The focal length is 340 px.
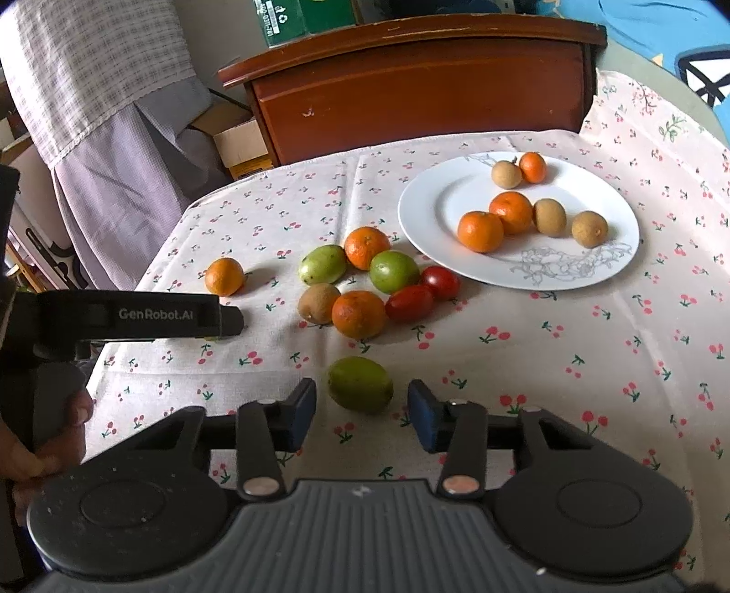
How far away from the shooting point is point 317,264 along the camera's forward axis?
234 mm

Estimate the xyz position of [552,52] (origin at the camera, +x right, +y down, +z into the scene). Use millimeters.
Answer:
(234, -310, 276)

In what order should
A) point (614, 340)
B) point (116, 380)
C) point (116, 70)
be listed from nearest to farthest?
point (614, 340) → point (116, 380) → point (116, 70)

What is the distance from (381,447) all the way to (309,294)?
104mm

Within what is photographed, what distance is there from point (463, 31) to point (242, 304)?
365 millimetres

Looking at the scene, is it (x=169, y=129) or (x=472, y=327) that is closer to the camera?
(x=472, y=327)

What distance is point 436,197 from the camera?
28.1cm

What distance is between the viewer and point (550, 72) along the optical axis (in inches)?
11.69

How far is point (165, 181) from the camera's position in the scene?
489 millimetres

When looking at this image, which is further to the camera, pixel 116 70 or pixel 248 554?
pixel 116 70

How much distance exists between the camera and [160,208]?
520 millimetres

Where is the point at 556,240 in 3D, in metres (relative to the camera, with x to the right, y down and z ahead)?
(0.145, -0.049, 0.217)

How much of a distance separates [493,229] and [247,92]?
361 mm

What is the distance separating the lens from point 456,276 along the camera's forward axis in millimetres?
205

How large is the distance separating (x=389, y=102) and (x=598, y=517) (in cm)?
43.0

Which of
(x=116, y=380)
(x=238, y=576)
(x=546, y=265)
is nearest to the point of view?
(x=238, y=576)

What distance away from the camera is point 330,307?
0.207m

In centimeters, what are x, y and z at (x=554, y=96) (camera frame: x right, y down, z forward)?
(24.8, -26.8, 32.1)

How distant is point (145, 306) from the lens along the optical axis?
116mm

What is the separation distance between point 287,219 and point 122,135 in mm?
399

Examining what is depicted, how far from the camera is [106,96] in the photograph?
36.7 centimetres

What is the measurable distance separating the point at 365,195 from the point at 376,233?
106 mm
